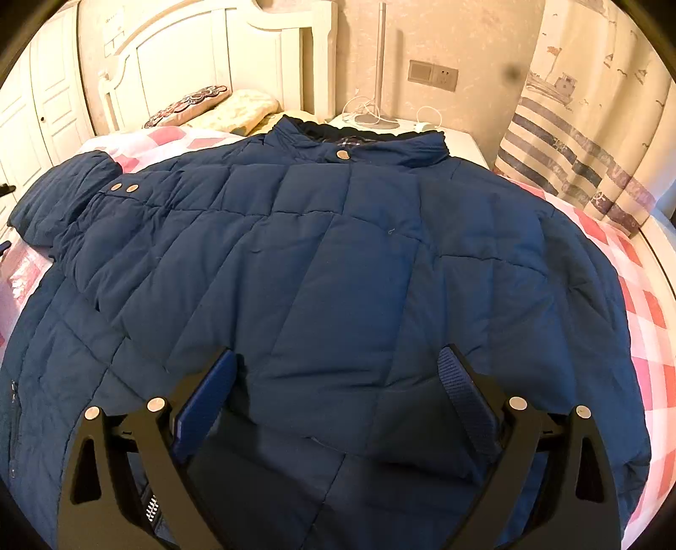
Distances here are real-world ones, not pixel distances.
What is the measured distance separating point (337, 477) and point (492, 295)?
0.11 m

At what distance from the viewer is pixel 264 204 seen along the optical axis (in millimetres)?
160

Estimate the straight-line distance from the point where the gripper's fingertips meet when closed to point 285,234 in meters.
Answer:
0.07

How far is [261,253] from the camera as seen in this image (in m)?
0.13

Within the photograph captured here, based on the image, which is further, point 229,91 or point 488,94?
point 229,91

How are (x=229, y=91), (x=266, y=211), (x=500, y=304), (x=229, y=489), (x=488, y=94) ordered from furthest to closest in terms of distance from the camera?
(x=229, y=91) > (x=488, y=94) > (x=266, y=211) > (x=500, y=304) > (x=229, y=489)

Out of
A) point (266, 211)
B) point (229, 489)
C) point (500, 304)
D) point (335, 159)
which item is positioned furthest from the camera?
point (335, 159)

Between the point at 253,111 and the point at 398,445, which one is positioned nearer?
the point at 398,445

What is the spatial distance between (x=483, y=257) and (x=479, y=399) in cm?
9.1

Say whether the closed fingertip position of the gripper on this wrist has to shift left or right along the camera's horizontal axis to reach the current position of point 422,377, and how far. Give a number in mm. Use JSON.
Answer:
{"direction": "right", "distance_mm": 33}

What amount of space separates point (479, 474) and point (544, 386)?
5.4cm

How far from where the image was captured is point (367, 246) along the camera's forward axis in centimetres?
13.3

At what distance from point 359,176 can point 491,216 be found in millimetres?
96

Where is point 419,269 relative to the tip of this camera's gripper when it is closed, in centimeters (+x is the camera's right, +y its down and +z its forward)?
(3.9, -4.2, 0.0)

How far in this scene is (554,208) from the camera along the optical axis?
0.19m

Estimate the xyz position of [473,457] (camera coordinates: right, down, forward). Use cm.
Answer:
(5.3, 7.1, 7.7)

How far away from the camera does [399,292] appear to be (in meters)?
0.12

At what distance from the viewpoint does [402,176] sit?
174mm

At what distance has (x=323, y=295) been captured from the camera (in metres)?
0.12

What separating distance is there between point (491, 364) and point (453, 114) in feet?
3.25

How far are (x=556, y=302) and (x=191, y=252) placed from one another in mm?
226

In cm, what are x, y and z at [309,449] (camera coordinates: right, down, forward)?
(-1.2, 6.5, 8.5)

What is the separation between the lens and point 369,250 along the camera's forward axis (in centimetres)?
13.2

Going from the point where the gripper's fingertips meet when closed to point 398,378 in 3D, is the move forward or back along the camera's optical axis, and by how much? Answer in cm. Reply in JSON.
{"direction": "back", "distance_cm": 2.9}

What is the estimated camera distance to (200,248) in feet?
0.45

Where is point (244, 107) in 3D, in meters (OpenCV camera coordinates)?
(-0.337, -0.609, 0.727)

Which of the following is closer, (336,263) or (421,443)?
(421,443)
